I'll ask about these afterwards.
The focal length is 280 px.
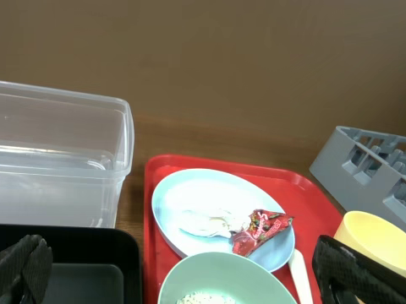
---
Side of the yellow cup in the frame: right.
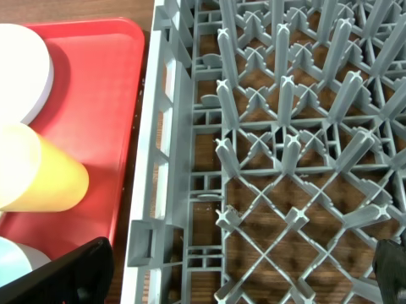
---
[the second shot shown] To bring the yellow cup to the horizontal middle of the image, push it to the right.
